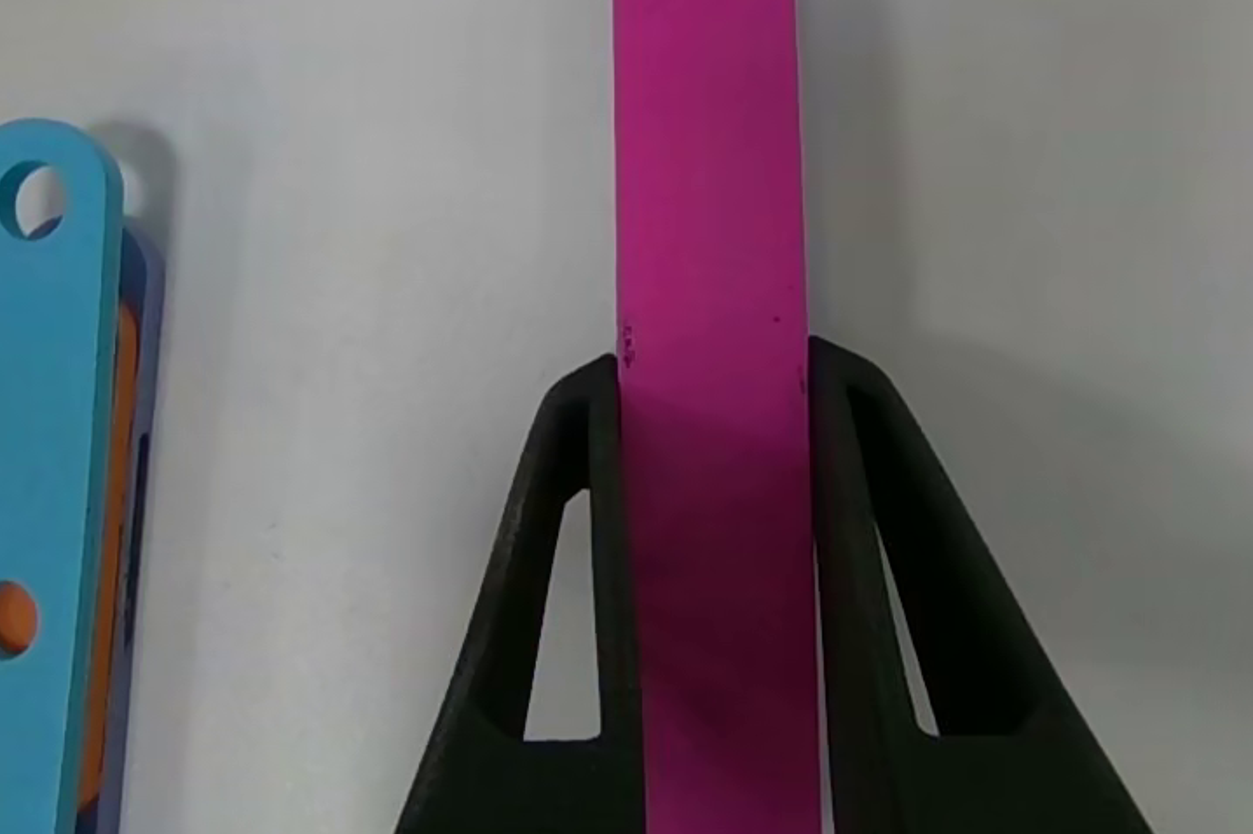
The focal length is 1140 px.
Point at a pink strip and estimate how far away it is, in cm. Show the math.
Pixel: (712, 143)
Edge pixels: (618, 373), (808, 362)
Apparent span = √((808 − 618)² + (373 − 362)²) = 190 px
Actual span ≈ 2.0 cm
Distance from the camera = focal length × actual span / apparent span = 1140 × 2.0 / 190 = 12.0 cm
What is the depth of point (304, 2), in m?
0.145
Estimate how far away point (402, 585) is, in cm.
13.7
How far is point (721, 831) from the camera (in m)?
0.120
